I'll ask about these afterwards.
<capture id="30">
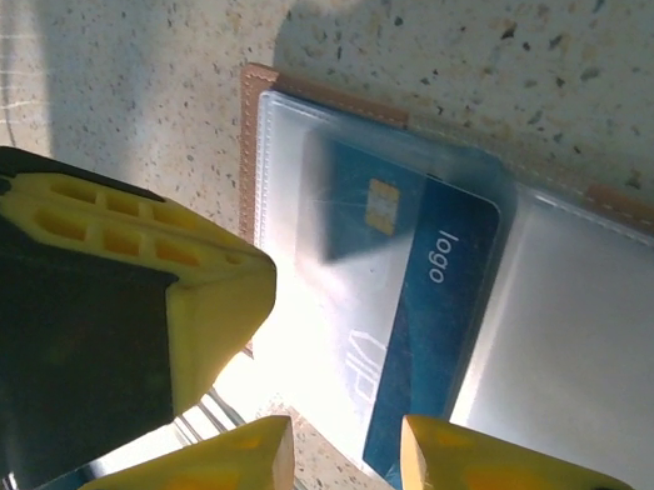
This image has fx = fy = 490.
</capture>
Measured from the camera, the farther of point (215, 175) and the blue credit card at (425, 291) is point (215, 175).
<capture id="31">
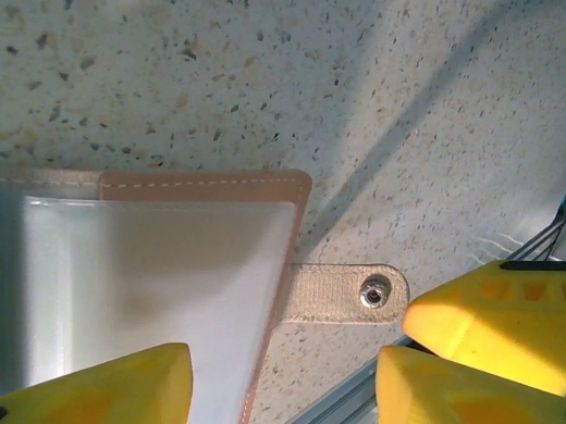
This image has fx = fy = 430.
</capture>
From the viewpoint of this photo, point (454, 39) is 17.3 centimeters away.
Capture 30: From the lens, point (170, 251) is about 11.2 centimeters away.
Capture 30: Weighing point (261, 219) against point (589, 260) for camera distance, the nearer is point (589, 260).
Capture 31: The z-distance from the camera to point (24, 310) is 8.7 centimeters.
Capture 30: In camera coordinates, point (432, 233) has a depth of 10.3 centimeters.
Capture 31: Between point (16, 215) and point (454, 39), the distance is 16.9 centimeters.
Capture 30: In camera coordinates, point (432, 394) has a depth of 11.5 centimeters.
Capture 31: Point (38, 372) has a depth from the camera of 9.3 centimeters.
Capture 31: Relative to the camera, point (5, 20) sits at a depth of 6.9 centimeters.
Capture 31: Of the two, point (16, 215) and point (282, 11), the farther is point (282, 11).
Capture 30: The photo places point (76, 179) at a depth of 12.1 centimeters.
